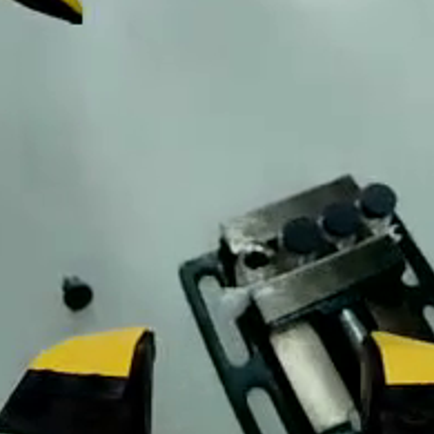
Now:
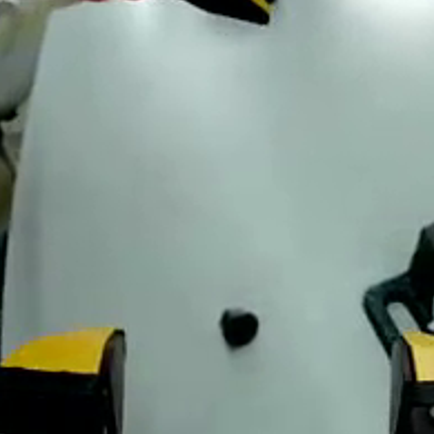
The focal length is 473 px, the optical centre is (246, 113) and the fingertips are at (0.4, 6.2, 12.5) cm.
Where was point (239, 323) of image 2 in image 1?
[77, 292]
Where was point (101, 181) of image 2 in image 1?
out of view
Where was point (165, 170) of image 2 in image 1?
[28, 137]
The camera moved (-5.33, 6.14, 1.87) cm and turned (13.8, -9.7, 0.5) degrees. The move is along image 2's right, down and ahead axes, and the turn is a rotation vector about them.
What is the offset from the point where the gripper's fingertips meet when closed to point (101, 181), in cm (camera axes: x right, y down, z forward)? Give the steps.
Match in image 1: out of view, so can't triangulate
Depth ≈ 32.9 cm
Right of the camera ≈ -10.5 cm
Down from the camera ≈ 4.9 cm
Offset = (right, down, depth) - fingertips = (-10.5, 4.9, 32.9) - (0.4, 6.2, 12.5) = (-10.9, -1.3, 20.4) cm
Would closing now pinch that exact spot? no
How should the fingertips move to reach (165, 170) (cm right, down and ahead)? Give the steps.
Match in image 1: (28, 137)
Lens distortion: significant, but it mostly cancels in the depth
With the camera's turn undone = (28, 137) rotated by (-13.8, 9.7, -0.5) degrees = (113, 252)
Disparity in y = 252 - 170 = 82 px
Pixels from centre = 252 - 113 = 139 px
Depth = (focal length · move down - pixels from centre · move ahead) / disparity = (473 · 6.14 - 139 · 1.87) / 82 = (2904.22 - 259.93) / 82 = 2644.29 / 82 = 32.2 cm
Right of the camera = (x - centre x) · depth / focal length = (165 - 246) · 32.2 / 473 = -5.5 cm
Down from the camera = (y - centre y) · depth / focal length = (170 - 113) · 32.2 / 473 = 3.9 cm
Offset = (right, down, depth) - fingertips = (-5.5, 3.9, 32.2) - (0.4, 6.2, 12.5) = (-5.9, -2.3, 19.7) cm
Would closing now pinch that exact spot? no
